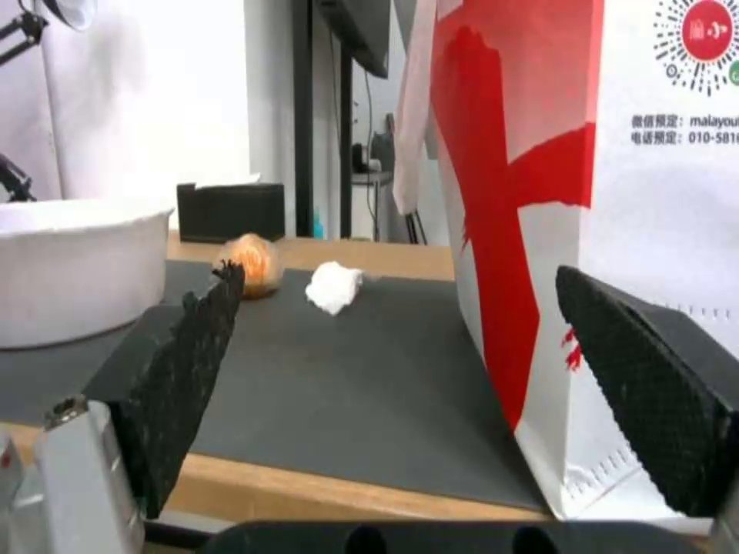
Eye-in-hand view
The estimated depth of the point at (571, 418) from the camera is 196 mm.
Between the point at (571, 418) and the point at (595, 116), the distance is 115 mm.
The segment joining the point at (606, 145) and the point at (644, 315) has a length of 114 mm.
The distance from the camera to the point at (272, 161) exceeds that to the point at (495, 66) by 809 mm.
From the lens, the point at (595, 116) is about 178 mm away.
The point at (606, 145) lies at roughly 179 mm from the camera.
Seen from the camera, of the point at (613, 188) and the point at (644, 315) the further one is the point at (613, 188).
